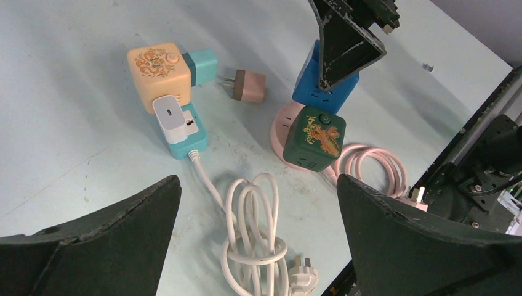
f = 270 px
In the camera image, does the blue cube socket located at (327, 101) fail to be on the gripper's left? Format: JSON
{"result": "yes"}
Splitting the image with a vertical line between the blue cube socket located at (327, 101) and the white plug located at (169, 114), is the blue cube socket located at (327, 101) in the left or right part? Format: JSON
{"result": "right"}
